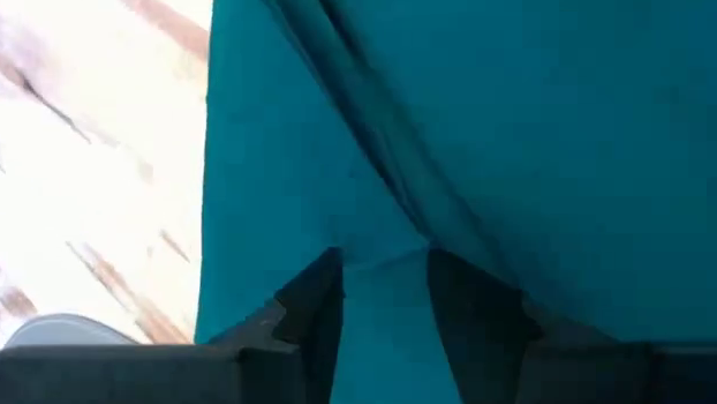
**Question:** For this image, determine the depth of the spot at pixel (x=197, y=193). Give it in cm.
**Answer:** 15.3 centimeters

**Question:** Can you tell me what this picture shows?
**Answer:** A dark two-fingered gripper is held over a creased teal cloth lying on a pale surface with brownish streaks, with part of a rounded grey object at the lower left.

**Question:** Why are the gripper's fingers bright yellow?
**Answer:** They aren't yellow; they're black.

**Question:** What is the depth value of the point at (x=472, y=143) in cm?
**Answer:** 9.8 centimeters

